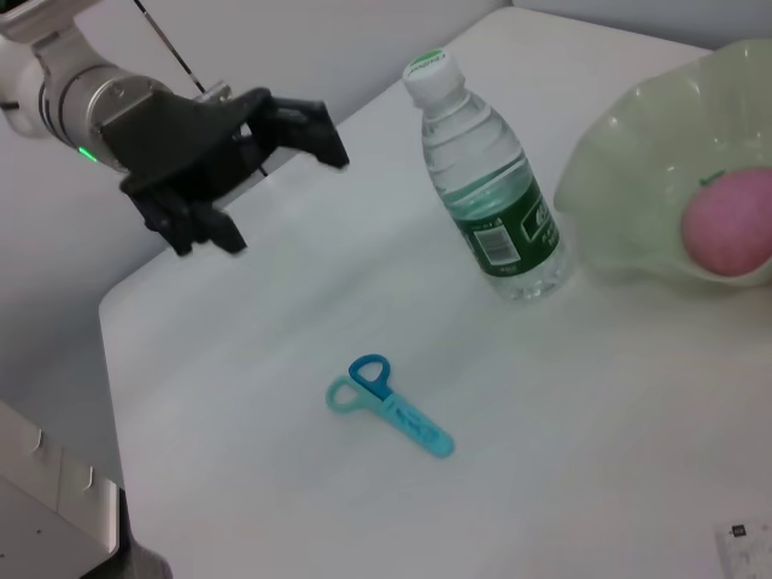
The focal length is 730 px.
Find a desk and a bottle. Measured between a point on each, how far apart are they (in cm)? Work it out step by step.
Desk: at (603, 458), depth ≈ 39.3 cm
Bottle: at (490, 205), depth ≈ 45.1 cm
Difference across the image ≈ 15.2 cm
Depth difference = 45.1 - 39.3 = 5.8 cm
Distance = √(difference across the image² + depth difference²) = √(15.2² + 5.8²) = 16.3 cm
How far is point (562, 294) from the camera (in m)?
0.492
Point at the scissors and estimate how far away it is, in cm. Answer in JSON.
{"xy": [389, 403], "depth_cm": 48.7}
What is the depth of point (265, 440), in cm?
53.2
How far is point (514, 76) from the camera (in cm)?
74.0
